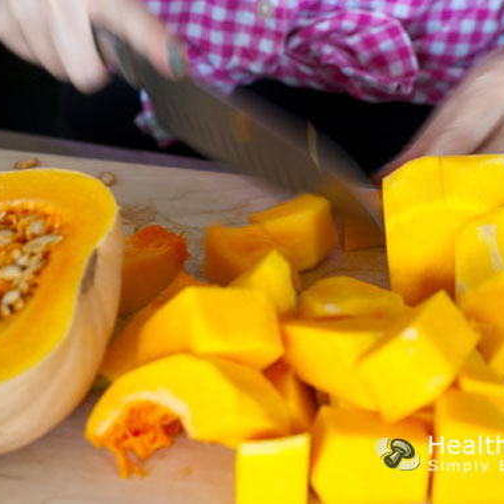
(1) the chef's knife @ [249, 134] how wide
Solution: Around 0.042 m, I'd say.
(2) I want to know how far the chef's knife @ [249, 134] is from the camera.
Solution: I'd say 0.651 m.
